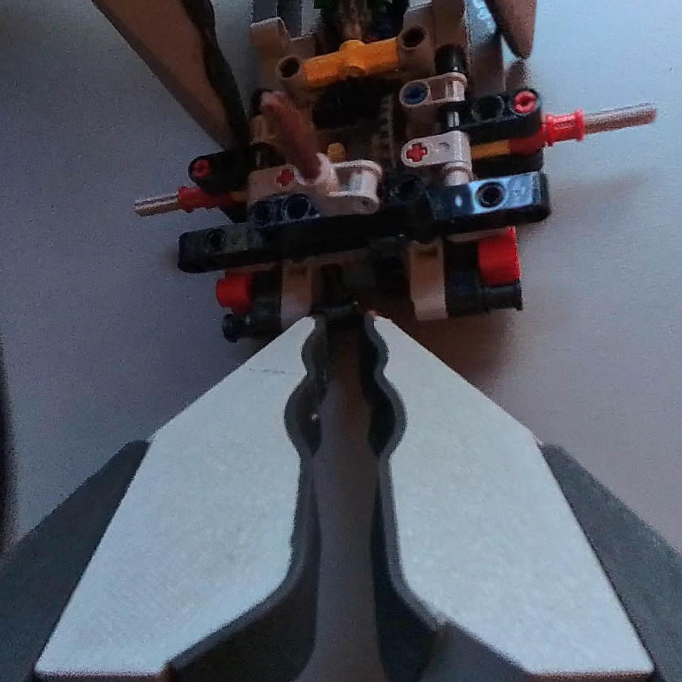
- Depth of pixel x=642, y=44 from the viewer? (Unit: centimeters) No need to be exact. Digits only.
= 17
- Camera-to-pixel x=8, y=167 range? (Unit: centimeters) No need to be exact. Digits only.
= 23
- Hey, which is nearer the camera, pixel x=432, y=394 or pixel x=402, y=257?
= pixel x=432, y=394
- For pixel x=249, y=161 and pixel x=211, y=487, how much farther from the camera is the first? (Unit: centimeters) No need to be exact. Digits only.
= 8
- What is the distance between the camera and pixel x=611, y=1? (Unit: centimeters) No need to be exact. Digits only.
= 17
